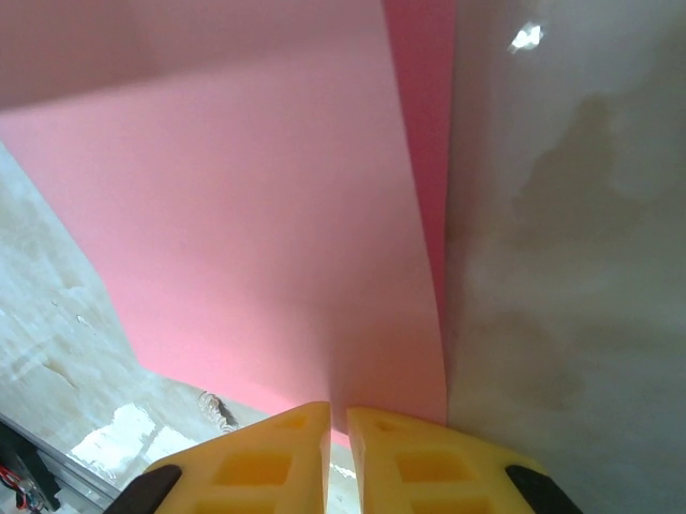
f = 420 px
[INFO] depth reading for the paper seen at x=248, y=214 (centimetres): 7.9
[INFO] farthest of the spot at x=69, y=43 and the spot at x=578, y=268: spot at x=69, y=43
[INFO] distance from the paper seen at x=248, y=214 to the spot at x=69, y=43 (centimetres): 5.0
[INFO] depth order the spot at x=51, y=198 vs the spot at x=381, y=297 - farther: spot at x=51, y=198
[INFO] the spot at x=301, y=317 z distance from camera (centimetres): 8.4
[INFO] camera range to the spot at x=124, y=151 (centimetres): 8.9
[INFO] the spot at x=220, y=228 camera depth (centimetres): 8.5
